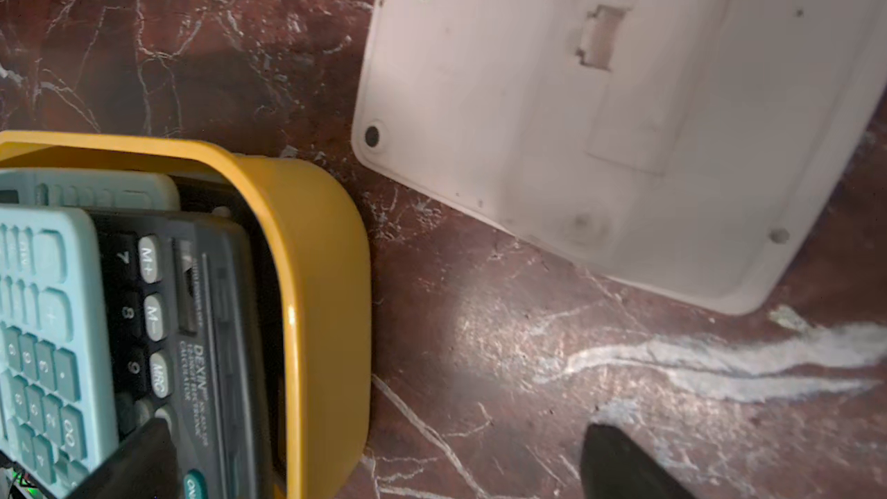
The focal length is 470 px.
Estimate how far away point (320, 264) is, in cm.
15.9
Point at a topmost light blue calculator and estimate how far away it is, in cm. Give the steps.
Pixel: (10, 261)
Edges: (3, 205), (30, 473)
Span in the image = √((30 - 3)² + (473 - 205)²) = 269 px
Real span ≈ 11.6 cm
Distance = focal length · real span / span in the image = 470 · 11.6 / 269 = 20.3 cm
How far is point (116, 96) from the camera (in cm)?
30.2
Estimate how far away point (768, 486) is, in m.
0.138
